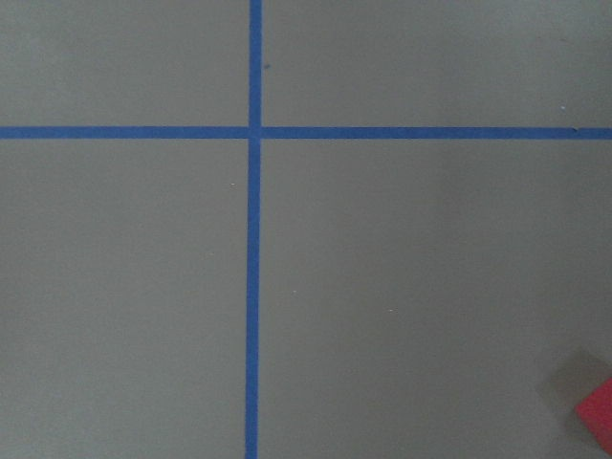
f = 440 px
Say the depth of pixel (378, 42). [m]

0.361 m

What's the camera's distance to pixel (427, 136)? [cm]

36.7 cm

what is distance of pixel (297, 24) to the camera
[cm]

35.2 cm

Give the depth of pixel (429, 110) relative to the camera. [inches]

14.4 in

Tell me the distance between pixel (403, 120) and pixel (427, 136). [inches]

1.0 in

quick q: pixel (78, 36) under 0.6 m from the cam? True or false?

true

